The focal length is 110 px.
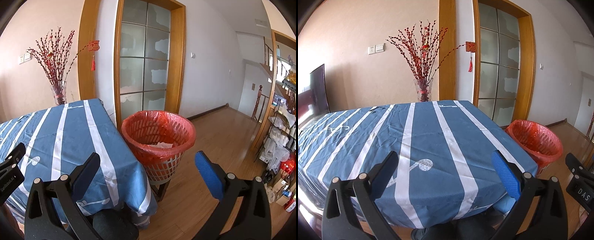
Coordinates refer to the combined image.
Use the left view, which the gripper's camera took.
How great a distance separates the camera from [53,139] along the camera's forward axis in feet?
0.922

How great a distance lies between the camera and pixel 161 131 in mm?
570

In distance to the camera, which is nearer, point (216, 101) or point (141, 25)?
point (141, 25)

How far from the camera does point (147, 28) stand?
1.233 meters

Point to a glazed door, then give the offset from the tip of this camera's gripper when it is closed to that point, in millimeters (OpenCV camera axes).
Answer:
(144,70), offset (-52, -748, 1400)

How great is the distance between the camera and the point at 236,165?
1.082 meters

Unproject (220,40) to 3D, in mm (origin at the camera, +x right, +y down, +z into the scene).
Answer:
(1677, -1850, 1758)

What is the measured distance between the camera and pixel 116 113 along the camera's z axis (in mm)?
1238

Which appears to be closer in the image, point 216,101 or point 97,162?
point 97,162

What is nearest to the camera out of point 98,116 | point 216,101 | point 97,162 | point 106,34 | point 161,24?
point 97,162

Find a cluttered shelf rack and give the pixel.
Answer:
(280, 140)

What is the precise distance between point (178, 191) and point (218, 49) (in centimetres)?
276.5

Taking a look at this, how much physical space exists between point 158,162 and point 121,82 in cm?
131.8

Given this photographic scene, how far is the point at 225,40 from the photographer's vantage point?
1.890 meters

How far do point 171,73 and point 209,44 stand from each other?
1098 mm

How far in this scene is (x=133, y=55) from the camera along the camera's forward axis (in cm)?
134.3

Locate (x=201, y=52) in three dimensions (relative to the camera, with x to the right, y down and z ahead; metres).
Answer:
(0.930, -1.188, 1.584)

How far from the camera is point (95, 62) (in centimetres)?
90.1

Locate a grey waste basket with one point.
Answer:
(159,140)

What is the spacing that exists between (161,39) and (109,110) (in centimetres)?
131.9
